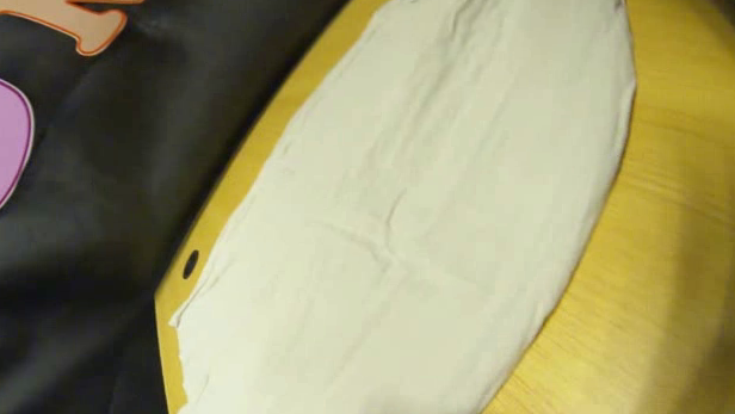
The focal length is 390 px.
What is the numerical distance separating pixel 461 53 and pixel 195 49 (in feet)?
1.609

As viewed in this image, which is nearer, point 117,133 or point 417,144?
point 417,144

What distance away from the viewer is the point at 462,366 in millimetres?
162

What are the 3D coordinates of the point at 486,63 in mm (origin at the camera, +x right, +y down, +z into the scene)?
(92, -122, 258)

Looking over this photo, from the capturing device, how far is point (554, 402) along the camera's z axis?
0.125 meters

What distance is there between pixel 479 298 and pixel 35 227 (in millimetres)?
628

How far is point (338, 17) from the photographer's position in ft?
2.315

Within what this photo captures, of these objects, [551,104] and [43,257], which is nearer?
[551,104]

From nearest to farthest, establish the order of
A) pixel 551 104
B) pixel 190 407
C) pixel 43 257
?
pixel 551 104 → pixel 190 407 → pixel 43 257

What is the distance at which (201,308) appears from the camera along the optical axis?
1.397 ft

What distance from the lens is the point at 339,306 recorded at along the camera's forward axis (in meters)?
0.249

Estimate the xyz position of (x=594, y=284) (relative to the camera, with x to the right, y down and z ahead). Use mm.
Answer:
(101, 31, 143)

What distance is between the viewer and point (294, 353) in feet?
0.832

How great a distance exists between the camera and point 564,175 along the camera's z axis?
0.175m

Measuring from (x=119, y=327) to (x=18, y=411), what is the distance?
0.949 feet

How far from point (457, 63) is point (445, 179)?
123 millimetres

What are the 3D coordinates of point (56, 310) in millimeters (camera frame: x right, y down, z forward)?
(-526, 180, 469)

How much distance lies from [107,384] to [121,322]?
0.142m

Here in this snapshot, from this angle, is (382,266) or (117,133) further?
(117,133)

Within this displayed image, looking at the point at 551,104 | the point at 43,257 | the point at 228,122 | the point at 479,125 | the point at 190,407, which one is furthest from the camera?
the point at 228,122

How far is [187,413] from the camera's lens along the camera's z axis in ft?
1.027

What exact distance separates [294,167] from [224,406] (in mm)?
296

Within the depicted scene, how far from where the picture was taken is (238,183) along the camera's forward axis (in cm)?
59.2
